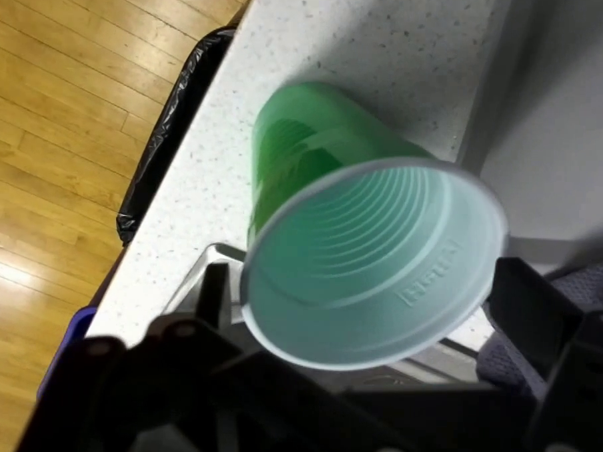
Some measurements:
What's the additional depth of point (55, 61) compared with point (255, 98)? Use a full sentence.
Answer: With point (255, 98) set to zero depth, point (55, 61) sits at 0.813 m.
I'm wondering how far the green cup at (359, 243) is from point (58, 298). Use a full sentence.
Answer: The direct distance between point (58, 298) and the green cup at (359, 243) works out to 1.451 m.
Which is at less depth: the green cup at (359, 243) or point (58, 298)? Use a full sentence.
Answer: In the depth comparison of the green cup at (359, 243) and point (58, 298), the closer one is the green cup at (359, 243).
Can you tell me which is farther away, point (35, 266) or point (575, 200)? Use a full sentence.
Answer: For point (35, 266) versus point (575, 200), the deeper object is point (35, 266).
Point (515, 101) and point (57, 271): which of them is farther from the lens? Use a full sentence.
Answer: Comparing how far point (515, 101) and point (57, 271) are from the camera, the farther is point (57, 271).
